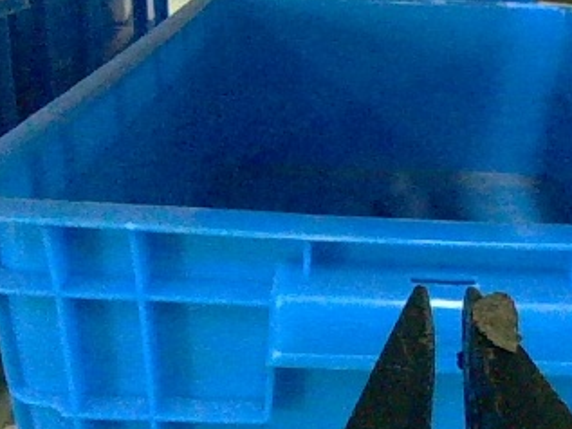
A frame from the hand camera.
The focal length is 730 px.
Which is the more distant of pixel (260,173) and pixel (38,182)? Use a full sentence.
Between pixel (38,182) and pixel (260,173), the one that lies farther from the camera is pixel (260,173).
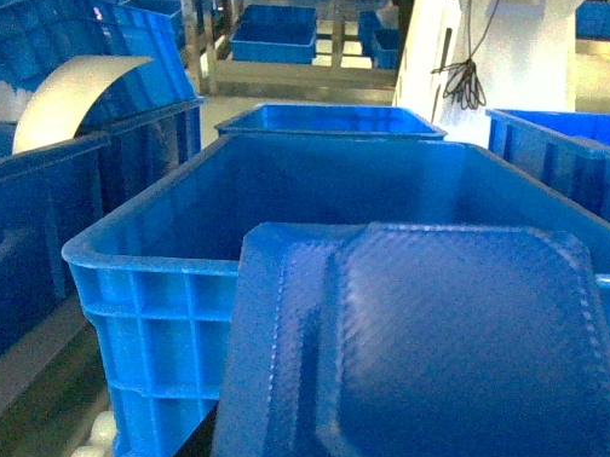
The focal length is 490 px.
Which is the more distant of pixel (76,36) and pixel (547,346)? Use a full sentence.
Between pixel (547,346) and pixel (76,36), the one that lies farther from the camera is pixel (76,36).
